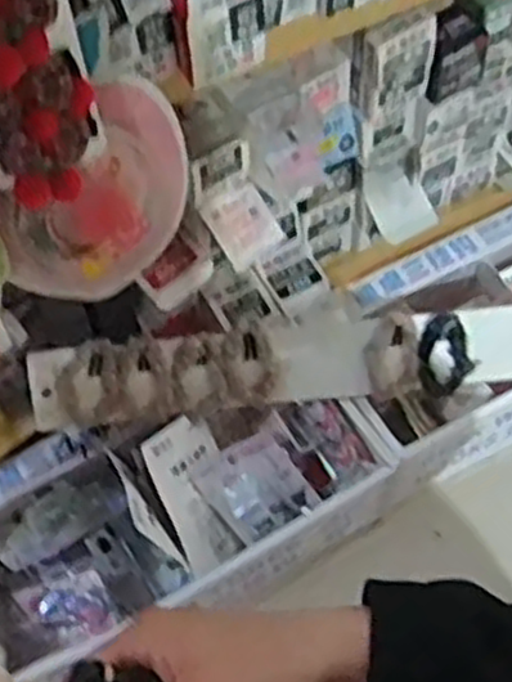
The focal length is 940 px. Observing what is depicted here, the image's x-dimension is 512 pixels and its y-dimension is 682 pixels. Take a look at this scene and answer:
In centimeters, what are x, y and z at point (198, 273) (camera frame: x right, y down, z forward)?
(-4.3, -4.9, 72.9)

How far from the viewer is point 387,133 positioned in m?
0.78

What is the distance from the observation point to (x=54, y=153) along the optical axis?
0.49 metres

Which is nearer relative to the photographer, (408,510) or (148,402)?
(148,402)

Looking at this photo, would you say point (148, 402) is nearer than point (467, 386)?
Yes

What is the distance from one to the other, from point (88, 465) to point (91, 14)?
1.282 ft

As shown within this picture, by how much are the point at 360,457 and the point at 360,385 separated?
0.06 metres

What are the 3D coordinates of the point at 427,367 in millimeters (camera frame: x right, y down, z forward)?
(140, 23, 773)

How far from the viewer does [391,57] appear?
0.70m

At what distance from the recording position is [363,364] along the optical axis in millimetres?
778

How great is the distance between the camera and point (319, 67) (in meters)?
0.73

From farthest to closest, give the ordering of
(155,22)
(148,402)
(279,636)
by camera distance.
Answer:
1. (148,402)
2. (155,22)
3. (279,636)

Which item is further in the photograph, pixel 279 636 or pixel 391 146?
pixel 391 146

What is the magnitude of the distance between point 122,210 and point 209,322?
248mm

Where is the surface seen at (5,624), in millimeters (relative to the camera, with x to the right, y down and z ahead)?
(-201, 227, 734)

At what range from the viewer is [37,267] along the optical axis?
1.809ft

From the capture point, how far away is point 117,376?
2.418 ft

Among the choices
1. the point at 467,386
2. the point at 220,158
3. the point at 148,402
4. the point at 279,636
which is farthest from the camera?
the point at 467,386

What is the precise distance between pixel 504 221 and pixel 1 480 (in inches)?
20.17

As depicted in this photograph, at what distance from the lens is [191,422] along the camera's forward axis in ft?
2.50

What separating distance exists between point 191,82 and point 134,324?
0.24 m

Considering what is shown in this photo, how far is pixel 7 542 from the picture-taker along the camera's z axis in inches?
30.84

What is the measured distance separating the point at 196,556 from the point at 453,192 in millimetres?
410
